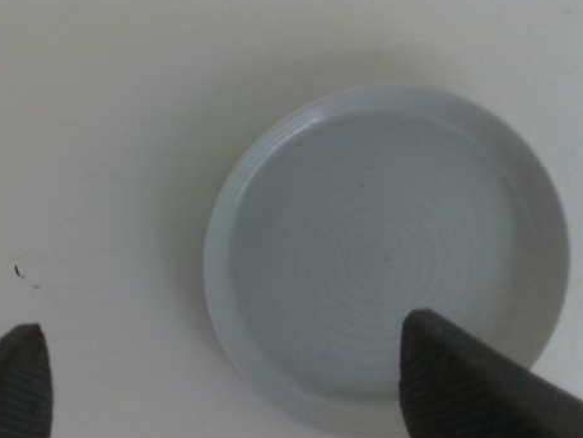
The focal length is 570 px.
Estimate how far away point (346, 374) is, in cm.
28.5
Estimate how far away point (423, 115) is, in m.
0.292
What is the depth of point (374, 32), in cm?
30.0
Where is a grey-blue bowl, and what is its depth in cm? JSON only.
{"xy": [386, 259], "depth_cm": 28.5}
